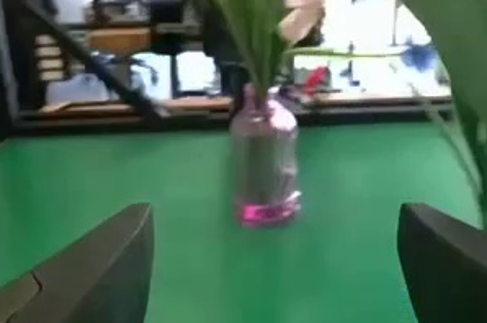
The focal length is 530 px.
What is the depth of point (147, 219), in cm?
9.9
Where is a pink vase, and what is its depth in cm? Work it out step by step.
Pixel: (265, 121)
Opposite edges: (262, 99), (268, 223)
Apparent size = √((268 - 262)² + (223 - 99)²) = 124 px
True size ≈ 11.6 cm
Depth = focal length × true size / apparent size = 530 × 11.6 / 124 = 49.6 cm
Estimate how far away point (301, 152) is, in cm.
67.0
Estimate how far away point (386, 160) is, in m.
0.628
